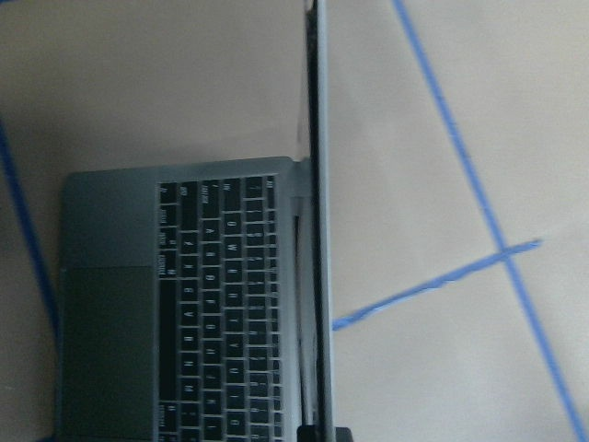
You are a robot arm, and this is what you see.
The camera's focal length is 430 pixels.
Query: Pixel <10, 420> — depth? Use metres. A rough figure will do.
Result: 0.35 metres.
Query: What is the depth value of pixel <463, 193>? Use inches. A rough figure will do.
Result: 16 inches.
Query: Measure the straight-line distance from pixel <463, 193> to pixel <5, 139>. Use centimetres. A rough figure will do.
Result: 42 centimetres.
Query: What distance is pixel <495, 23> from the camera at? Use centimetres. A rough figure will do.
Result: 43 centimetres.
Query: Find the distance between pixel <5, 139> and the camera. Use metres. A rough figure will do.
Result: 0.38 metres.
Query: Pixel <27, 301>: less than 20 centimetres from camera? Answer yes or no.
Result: No.
